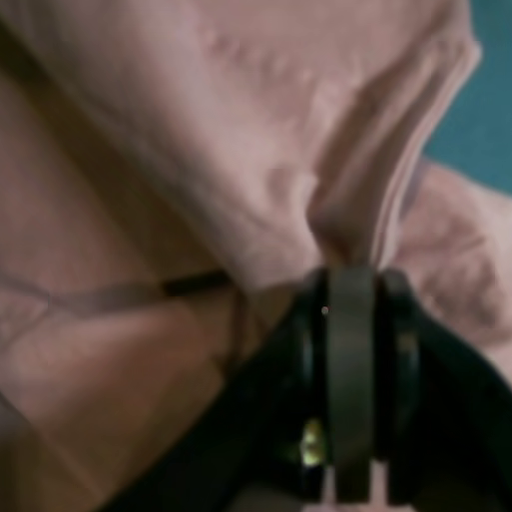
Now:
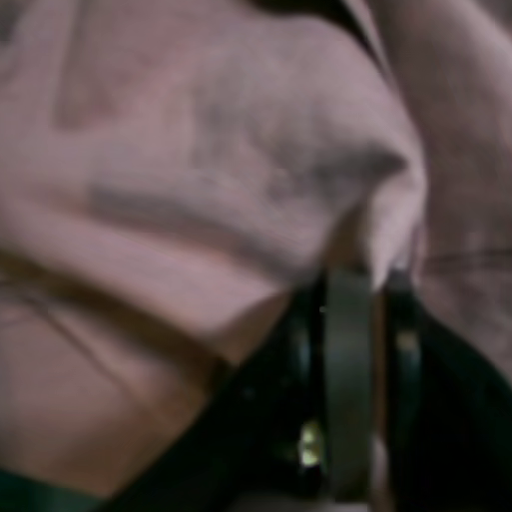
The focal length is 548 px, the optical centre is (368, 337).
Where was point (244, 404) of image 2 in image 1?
on the gripper
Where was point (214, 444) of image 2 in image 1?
on the gripper
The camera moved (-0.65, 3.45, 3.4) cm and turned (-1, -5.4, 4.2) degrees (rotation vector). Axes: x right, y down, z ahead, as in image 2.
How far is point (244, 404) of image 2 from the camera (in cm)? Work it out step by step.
Same point in image 1: it moves with the camera, so can't triangulate
Depth by eye: about 8.1 cm
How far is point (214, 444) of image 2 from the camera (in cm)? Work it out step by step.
Same point in image 1: it moves with the camera, so can't triangulate
Depth by eye: about 7.3 cm
